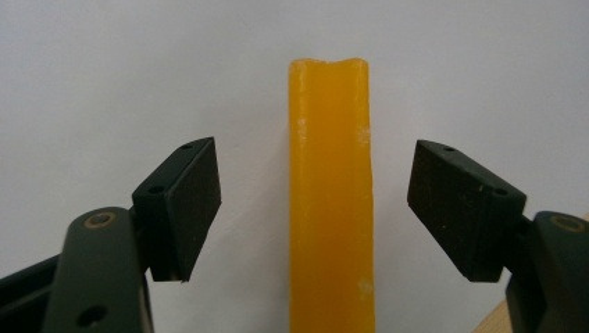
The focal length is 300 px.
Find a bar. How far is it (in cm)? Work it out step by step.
Pixel: (331, 201)
Edges: (291, 196), (371, 195)
Size in pixels = sqrt((371 - 291)^2 + (196 - 195)^2) = 80 px
Real size ≈ 2.8 cm
Depth = focal length * real size / size in pixels = 300 * 2.8 / 80 = 10.5 cm
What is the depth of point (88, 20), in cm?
18.0
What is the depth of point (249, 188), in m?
0.171
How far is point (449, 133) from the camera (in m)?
0.176
